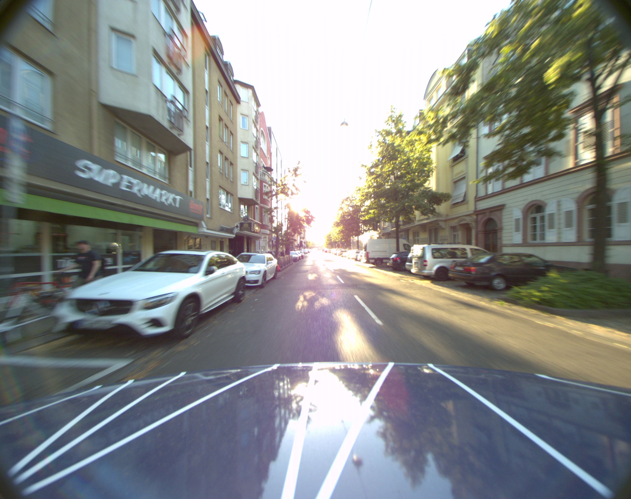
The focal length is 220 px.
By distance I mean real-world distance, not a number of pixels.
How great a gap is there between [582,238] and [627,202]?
2121 millimetres

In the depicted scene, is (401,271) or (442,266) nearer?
(442,266)

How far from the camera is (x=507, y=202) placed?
556 inches

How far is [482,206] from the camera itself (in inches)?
642

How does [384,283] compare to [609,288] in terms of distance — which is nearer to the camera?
[609,288]

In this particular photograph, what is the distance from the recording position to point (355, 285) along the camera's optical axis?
10505mm

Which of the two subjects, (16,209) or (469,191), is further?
(469,191)

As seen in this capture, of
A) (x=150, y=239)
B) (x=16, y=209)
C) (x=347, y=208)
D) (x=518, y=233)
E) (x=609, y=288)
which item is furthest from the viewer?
(x=347, y=208)

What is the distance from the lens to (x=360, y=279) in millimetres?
12868

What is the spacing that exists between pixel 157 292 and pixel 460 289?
10337 mm

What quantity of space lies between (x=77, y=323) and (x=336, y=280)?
9986mm

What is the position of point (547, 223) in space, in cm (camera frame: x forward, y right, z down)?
(1164, 1214, -148)

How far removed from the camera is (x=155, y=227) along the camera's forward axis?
29.2 feet

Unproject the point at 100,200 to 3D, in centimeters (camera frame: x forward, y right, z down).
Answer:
(644, -629, -149)

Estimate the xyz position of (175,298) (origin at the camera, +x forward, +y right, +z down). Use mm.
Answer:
(3923, -2502, 823)

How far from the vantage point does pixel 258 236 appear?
24.4 m

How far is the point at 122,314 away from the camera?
342 centimetres

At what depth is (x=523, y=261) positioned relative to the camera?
8.32 metres

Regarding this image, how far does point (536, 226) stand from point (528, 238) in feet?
2.65

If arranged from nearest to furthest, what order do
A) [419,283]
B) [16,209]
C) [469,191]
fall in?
[16,209]
[419,283]
[469,191]

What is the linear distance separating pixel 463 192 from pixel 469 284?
1345cm

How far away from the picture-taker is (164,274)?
19.1 feet

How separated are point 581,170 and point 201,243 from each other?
20.5 meters
